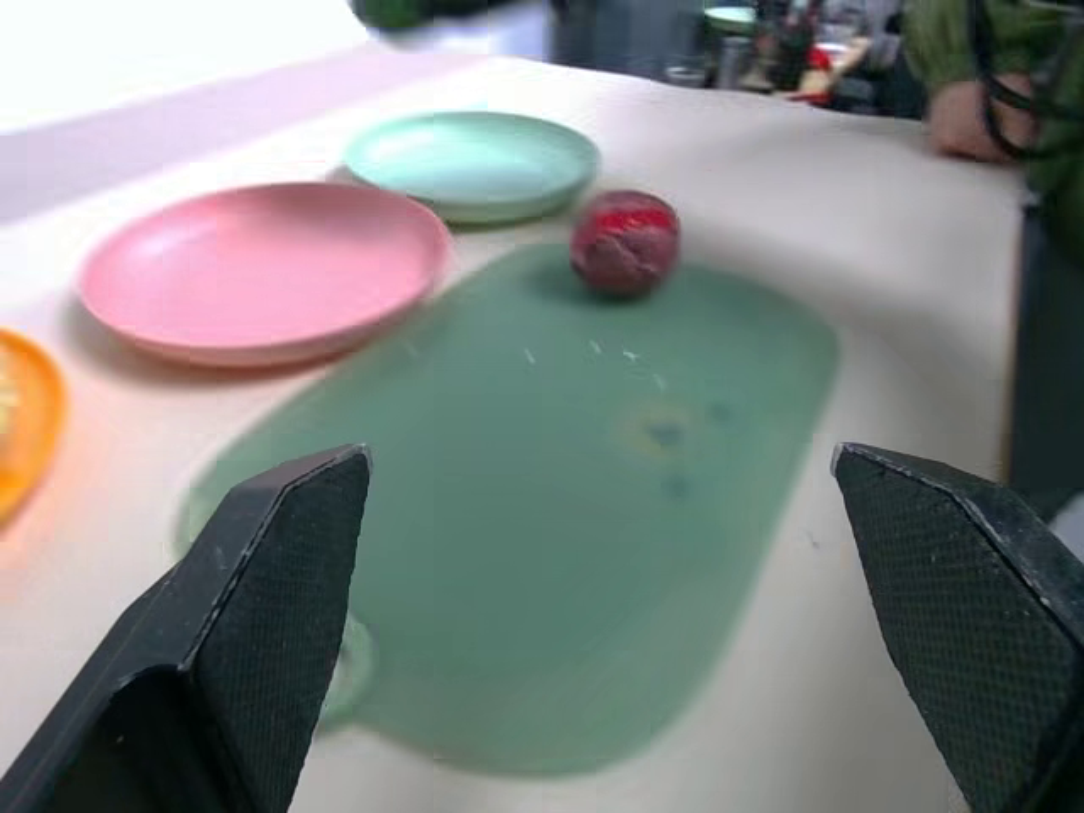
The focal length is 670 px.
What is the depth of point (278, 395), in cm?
30.4
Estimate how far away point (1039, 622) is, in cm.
6.1
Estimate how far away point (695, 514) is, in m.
0.25
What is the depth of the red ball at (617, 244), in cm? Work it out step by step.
True size ≈ 5.5 cm
Edges: (571, 244), (678, 244)
Size in the image = 678 - 571 = 107 px
Depth = focal length * true size / size in the image = 670 * 5.5 / 107 = 34.4 cm
